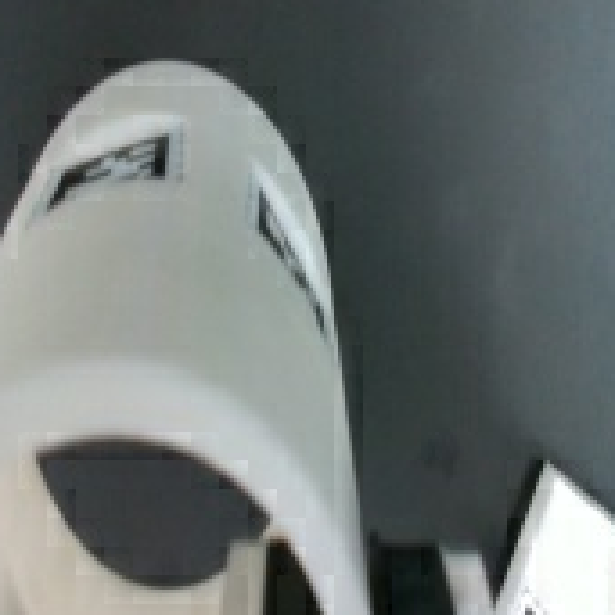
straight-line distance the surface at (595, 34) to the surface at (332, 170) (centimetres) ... 11
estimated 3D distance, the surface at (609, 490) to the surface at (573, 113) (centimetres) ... 10
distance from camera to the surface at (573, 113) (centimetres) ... 22
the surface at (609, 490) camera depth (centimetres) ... 25
